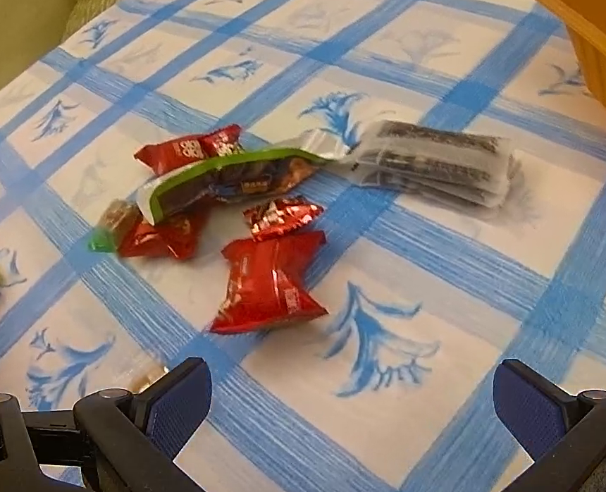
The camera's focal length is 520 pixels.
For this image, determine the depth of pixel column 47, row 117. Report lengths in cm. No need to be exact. Roughly 43 cm.
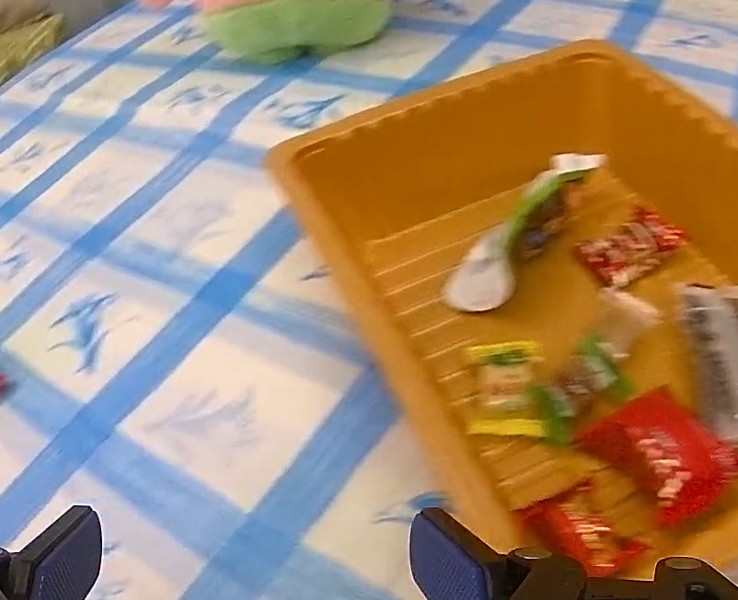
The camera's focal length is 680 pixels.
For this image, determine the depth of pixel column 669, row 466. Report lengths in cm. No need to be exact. Roughly 22 cm.
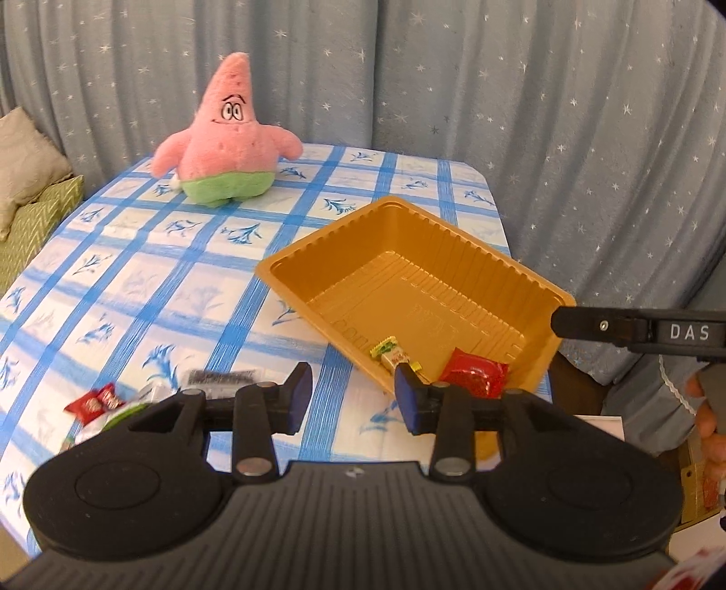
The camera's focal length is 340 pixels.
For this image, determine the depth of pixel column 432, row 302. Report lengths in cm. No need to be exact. Roughly 39 cm.
